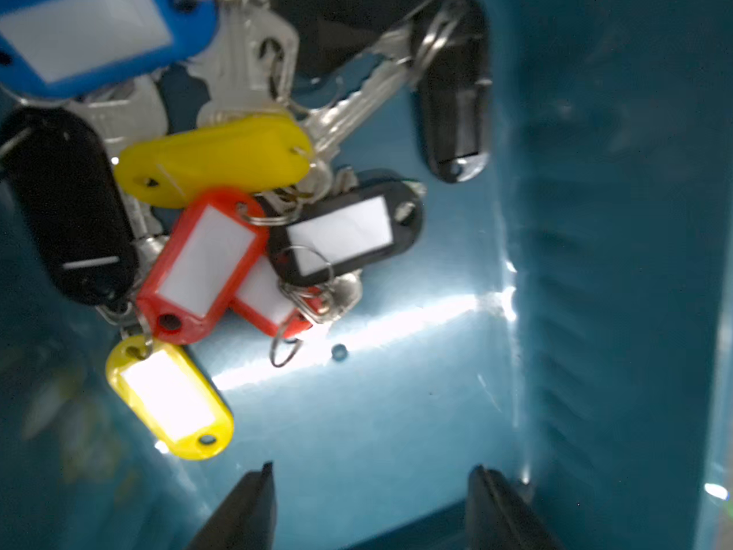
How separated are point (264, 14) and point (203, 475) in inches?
5.37

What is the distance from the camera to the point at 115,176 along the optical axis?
3.85 inches

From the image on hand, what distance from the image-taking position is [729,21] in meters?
0.062

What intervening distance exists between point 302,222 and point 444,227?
0.156ft

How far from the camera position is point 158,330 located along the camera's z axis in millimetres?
110

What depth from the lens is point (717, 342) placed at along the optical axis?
3.20 inches

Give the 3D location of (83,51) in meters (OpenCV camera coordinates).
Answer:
(-0.060, -0.044, 0.082)

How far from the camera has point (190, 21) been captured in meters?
0.085

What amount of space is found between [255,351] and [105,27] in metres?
0.088

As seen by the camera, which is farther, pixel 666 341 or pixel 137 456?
pixel 137 456

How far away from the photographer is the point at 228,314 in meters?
0.121

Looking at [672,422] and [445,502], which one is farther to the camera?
[445,502]

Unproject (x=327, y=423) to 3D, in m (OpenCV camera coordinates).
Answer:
(-0.014, 0.051, 0.142)

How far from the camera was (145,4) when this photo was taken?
7.9 centimetres

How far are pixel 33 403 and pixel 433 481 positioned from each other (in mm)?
140

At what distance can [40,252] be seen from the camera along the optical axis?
9.8 centimetres

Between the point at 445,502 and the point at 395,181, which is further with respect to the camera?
the point at 445,502
